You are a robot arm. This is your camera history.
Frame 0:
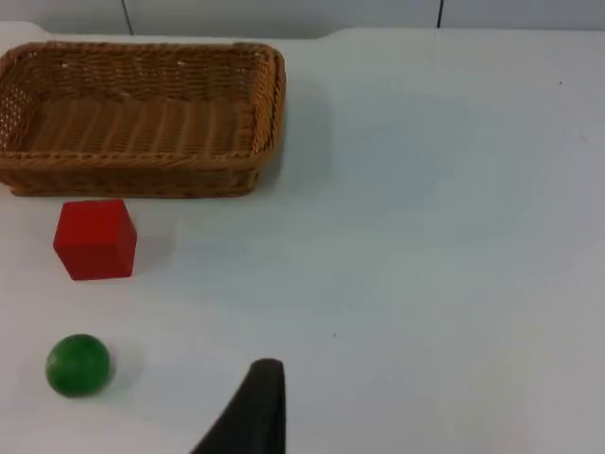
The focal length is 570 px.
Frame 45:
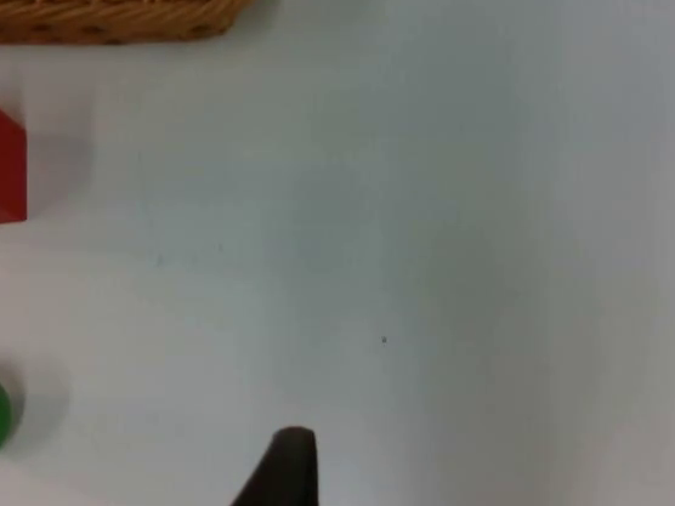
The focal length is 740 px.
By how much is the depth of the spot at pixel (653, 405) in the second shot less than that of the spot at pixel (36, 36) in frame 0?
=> 40.7 centimetres
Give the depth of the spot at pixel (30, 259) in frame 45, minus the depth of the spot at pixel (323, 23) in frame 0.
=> -38.7 centimetres
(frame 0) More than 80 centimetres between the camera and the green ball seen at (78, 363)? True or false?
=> false
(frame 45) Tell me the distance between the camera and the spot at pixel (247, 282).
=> approx. 35.9 centimetres
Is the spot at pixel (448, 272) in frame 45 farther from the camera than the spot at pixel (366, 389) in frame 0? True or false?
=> false
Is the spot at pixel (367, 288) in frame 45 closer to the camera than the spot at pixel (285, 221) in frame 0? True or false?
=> true
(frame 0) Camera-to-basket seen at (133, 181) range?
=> approx. 52.7 centimetres
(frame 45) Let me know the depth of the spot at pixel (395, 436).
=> approx. 34.0 centimetres
